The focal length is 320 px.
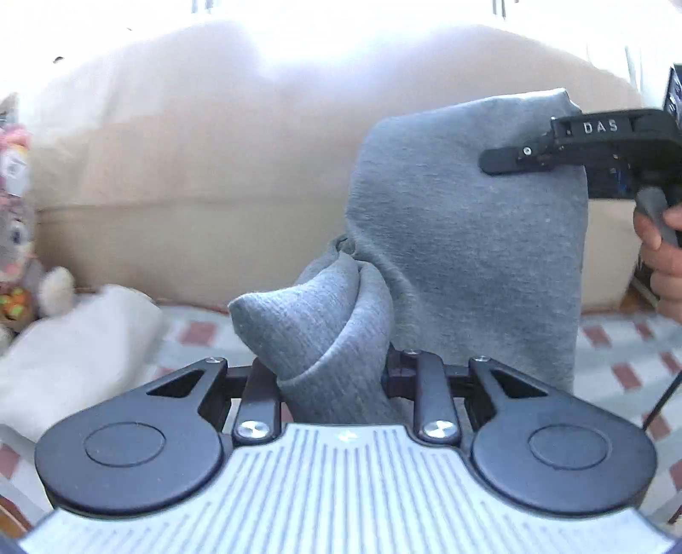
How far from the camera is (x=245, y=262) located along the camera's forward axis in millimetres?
556

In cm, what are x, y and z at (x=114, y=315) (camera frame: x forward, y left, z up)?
(44.3, 40.6, -6.3)

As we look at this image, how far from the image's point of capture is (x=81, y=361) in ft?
1.117

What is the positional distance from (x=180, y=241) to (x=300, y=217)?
24.0 centimetres

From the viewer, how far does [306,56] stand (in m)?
0.424

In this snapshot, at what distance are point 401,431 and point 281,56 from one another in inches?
21.75

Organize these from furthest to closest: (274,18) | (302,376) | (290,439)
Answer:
(274,18) > (302,376) > (290,439)

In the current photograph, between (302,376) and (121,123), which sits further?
(121,123)

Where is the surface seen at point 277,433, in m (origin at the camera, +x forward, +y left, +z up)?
(0.066, 0.016, -0.035)

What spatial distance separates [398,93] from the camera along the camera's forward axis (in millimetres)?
451

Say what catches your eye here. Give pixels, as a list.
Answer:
- plush toy (16, 238)
- grey knit garment (464, 238)
- white cushion (72, 353)

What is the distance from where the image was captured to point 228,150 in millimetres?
484

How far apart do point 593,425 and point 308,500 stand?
66 mm

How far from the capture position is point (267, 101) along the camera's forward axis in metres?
0.456

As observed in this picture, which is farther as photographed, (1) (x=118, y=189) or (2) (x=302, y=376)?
(1) (x=118, y=189)

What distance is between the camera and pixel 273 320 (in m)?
0.092

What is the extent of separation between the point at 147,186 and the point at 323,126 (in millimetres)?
350

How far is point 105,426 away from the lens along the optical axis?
0.174ft
